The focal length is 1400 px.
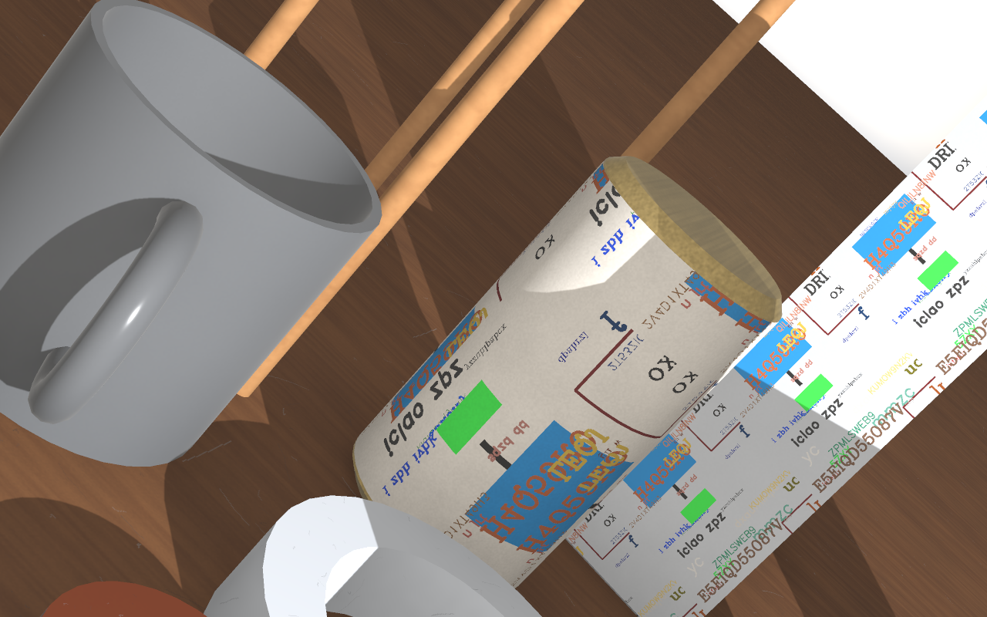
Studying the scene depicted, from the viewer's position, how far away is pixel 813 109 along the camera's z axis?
377.9 cm

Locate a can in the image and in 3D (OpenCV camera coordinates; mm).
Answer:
(569, 369), at (20, 16, 373)

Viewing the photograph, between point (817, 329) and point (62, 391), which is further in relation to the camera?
point (817, 329)

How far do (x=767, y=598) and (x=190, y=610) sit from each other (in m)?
0.35

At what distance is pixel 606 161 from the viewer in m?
0.39

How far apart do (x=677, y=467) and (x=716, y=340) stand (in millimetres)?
105

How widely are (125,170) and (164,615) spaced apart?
0.311 feet

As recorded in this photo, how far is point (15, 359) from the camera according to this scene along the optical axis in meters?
0.32

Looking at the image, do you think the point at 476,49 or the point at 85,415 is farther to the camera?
the point at 476,49

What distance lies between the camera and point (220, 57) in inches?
14.49

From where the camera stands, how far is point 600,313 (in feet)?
1.21

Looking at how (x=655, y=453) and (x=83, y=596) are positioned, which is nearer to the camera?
(x=83, y=596)

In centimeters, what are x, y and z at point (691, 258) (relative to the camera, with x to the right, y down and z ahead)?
(5.1, -1.3, 36.1)

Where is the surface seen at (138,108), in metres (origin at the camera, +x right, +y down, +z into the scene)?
(-0.075, -0.043, 0.298)

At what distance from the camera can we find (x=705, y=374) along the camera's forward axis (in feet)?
1.25

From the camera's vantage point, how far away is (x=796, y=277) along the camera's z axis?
1297 millimetres

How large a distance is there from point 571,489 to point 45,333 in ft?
0.49

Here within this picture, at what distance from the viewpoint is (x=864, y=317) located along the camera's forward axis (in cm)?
44.2
